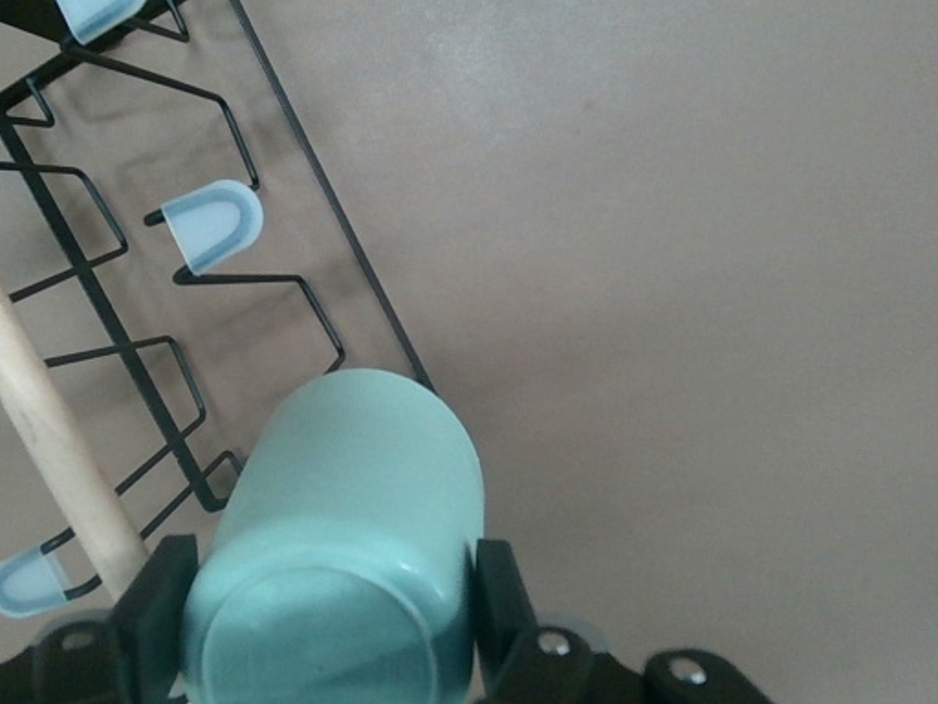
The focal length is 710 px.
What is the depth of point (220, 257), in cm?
19.3
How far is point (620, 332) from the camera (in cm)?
33.1
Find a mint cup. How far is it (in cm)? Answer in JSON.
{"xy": [328, 631], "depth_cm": 12.7}
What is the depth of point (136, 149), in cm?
34.4
